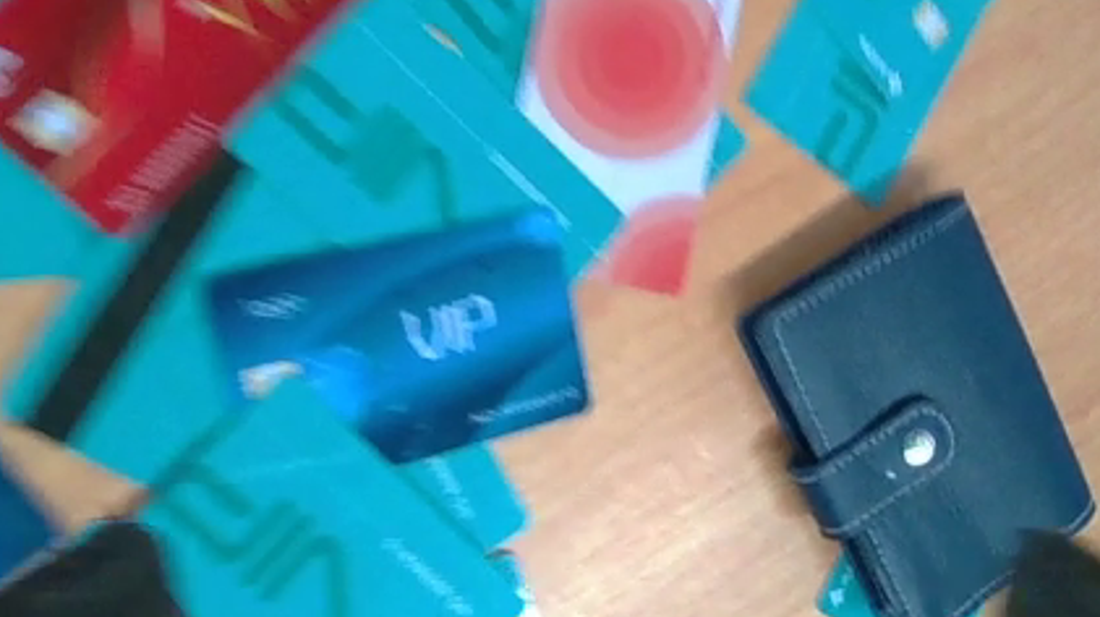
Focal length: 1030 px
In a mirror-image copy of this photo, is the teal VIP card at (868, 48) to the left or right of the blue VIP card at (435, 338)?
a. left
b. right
a
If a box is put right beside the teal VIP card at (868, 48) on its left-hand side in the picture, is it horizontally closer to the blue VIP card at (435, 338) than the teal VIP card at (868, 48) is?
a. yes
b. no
a
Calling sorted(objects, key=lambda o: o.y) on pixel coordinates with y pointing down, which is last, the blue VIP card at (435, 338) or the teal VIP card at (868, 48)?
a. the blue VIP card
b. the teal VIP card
a
